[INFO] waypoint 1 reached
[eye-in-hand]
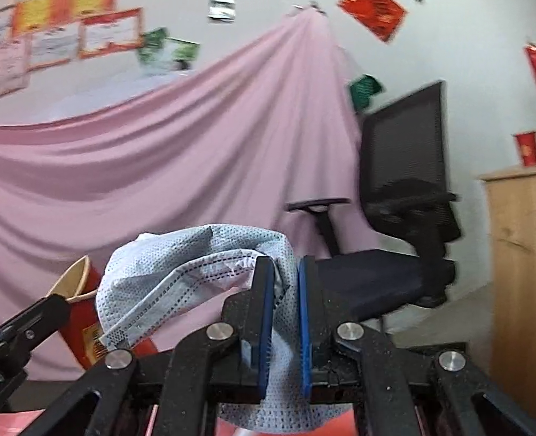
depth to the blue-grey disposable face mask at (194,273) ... 13.2cm
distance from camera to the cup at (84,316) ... 17.6cm
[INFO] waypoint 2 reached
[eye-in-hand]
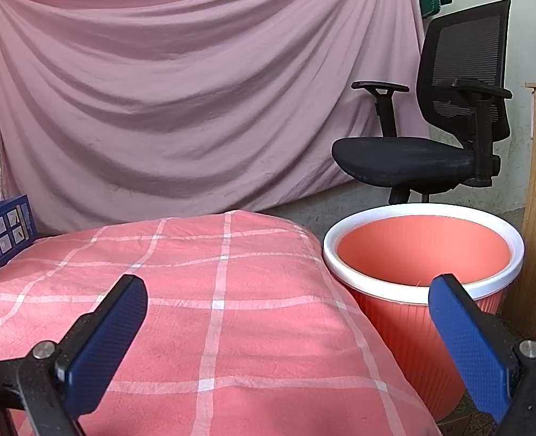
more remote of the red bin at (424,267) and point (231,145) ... Point (231,145)
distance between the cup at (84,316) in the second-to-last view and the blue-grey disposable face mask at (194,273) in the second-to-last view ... 10.3cm
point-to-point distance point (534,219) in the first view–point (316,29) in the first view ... 115.9cm
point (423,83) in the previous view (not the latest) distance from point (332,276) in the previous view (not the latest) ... 116.7cm
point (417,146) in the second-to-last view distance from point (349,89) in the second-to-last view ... 50.1cm
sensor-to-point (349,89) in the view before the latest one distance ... 123.6cm
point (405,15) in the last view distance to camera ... 108.2cm
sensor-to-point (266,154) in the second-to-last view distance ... 120.9cm
